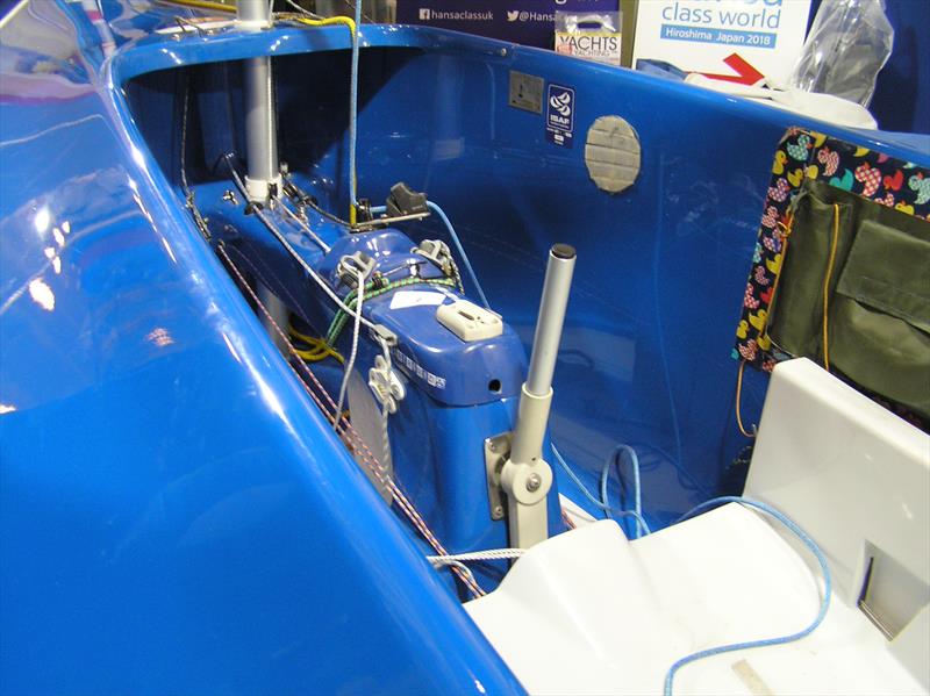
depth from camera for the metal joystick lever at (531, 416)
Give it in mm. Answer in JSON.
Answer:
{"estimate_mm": 1629}
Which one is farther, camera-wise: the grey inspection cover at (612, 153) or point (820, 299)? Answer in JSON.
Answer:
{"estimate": "grey inspection cover at (612, 153)"}
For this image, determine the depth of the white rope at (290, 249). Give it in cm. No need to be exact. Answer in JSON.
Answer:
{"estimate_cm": 207}
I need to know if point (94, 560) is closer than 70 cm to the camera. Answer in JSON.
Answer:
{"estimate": false}
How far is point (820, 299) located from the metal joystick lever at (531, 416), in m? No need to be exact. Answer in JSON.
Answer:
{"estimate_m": 0.47}
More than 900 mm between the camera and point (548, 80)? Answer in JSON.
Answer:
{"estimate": true}
